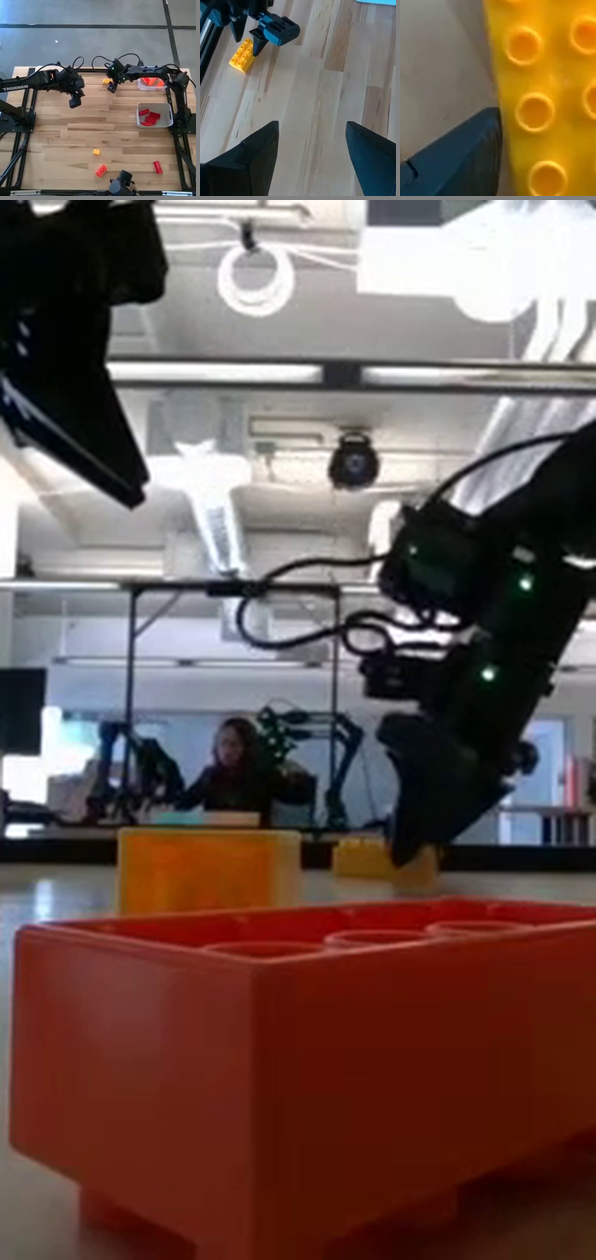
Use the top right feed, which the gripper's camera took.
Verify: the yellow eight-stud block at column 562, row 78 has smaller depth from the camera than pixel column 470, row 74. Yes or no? Yes.
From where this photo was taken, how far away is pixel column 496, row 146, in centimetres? I'd say 10.0 centimetres.
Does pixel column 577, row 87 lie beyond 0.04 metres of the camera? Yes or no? Yes.
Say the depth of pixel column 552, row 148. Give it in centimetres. 10.0 centimetres from the camera.
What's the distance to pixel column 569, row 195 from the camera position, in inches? Depth: 3.9 inches.
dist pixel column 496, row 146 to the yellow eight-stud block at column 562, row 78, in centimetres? Approximately 2.2 centimetres.
